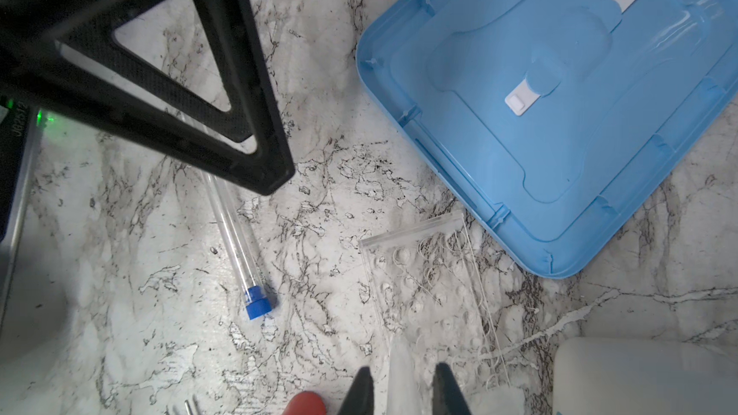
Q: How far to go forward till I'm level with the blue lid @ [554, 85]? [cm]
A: About 20.5 centimeters.
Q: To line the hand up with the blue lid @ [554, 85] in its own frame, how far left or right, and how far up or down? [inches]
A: Right: 5.4 inches and up: 2.9 inches.
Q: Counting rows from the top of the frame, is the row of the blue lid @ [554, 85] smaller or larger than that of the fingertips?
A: Smaller.
